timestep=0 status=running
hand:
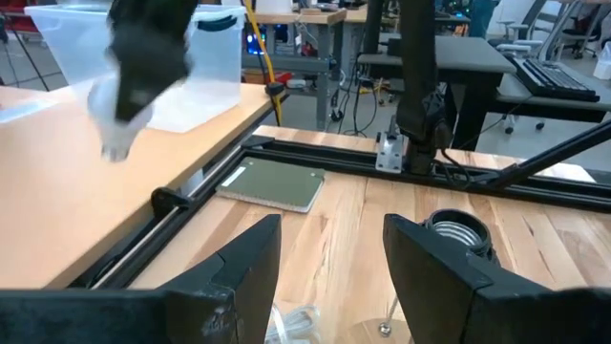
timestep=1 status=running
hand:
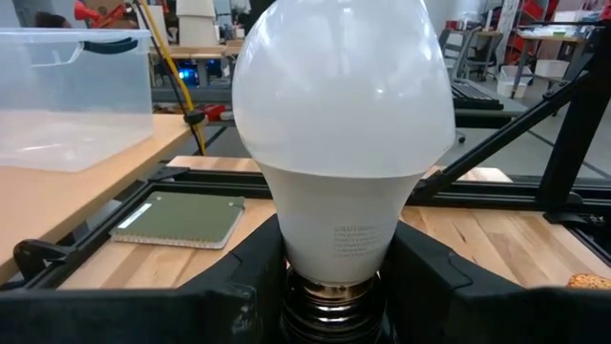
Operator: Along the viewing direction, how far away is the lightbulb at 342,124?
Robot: About 60 mm
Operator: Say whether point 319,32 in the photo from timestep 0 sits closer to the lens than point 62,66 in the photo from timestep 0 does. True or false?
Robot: False
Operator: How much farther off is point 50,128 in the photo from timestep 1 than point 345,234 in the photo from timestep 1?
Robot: About 524 mm
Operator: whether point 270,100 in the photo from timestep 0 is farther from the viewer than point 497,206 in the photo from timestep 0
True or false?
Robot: True
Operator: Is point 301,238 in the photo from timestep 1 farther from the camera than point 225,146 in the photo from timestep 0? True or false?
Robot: False
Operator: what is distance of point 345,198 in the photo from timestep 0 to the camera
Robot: About 560 mm
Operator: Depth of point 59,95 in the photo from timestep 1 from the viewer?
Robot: About 567 mm
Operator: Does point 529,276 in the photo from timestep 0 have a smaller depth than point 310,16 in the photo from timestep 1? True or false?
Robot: False
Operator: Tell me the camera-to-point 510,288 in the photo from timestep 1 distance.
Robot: About 59 mm
